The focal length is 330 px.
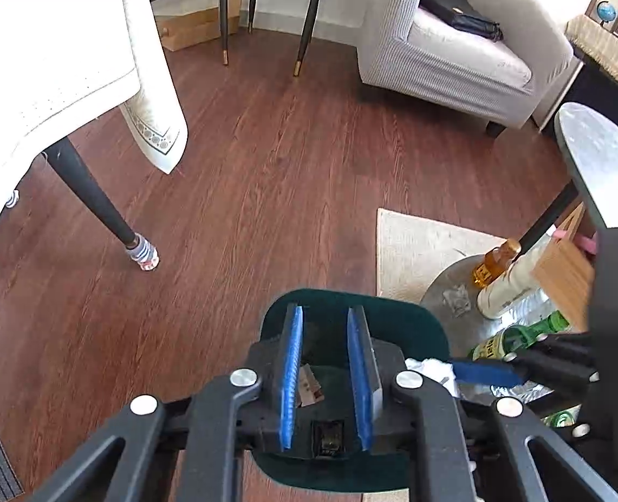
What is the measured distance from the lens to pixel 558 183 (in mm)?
1124

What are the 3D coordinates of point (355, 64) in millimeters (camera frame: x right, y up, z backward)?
(201, 839, -1320)

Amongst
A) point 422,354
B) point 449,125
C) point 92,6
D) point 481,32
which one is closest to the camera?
point 92,6

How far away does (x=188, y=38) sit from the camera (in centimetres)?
119.9

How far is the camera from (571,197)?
42.6cm

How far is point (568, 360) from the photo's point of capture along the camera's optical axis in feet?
0.48

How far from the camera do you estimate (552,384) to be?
0.473ft

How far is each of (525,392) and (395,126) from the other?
3.070ft

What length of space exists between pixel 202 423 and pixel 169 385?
0.57 meters

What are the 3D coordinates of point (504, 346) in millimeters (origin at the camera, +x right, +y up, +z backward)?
(286, -147, -417)

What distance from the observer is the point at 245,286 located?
2.228ft

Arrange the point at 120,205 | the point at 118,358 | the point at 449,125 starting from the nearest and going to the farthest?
the point at 118,358 < the point at 120,205 < the point at 449,125

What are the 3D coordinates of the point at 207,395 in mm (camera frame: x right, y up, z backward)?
(-25, -36, -74)

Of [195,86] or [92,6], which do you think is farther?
[195,86]

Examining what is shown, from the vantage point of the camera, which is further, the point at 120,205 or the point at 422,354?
the point at 120,205

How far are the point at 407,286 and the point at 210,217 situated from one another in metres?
0.48

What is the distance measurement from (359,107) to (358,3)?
0.66m

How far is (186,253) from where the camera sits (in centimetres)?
69.8

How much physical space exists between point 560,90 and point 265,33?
1524mm

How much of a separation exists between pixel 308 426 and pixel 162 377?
0.919 feet

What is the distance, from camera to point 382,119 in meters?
1.09

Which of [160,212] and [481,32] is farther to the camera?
[481,32]

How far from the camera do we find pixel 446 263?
784 mm
